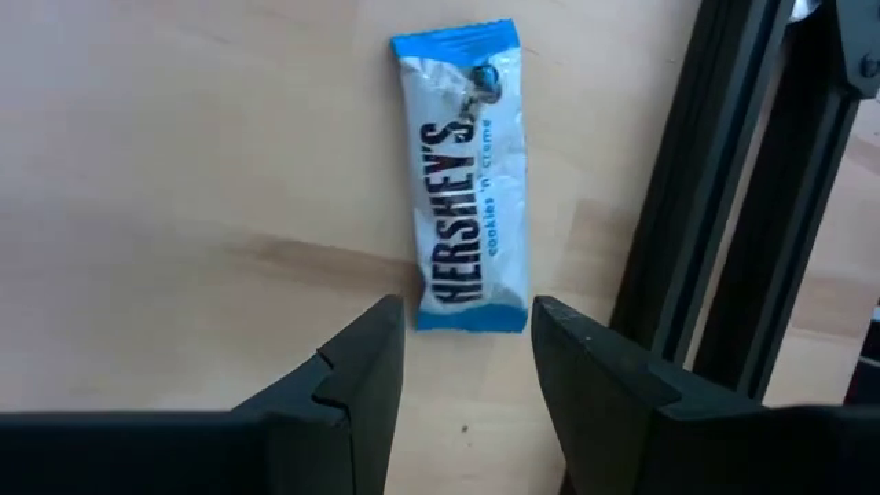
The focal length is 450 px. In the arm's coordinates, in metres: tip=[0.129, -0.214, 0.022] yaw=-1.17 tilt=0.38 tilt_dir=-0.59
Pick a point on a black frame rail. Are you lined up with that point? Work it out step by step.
Black frame rail: at (701, 206)
Going straight down, the gripper lands at: (452, 302)
Error right in the picture ≈ 0.089 m
Error up in the picture ≈ 0.026 m
Picture right, in the arm's axes = (cos(yaw), sin(yaw)) = (cos(-1.17), sin(-1.17)) = (0.390, -0.921)
Picture up, in the arm's axes = (-sin(yaw), cos(yaw)) = (0.921, 0.390)
Move = error right · picture right + error up · picture up = 0.089 · (0.390, -0.921) + 0.026 · (0.921, 0.390) = (0.059, -0.072) m
New position = tip + move = (0.129, -0.214) + (0.059, -0.072) = (0.188, -0.286) m
Distance to move = √(0.059² + (-0.072)²) = 0.093 m
Lined up (within 0.02 m)? 0.093 ≥ 0.02, so no
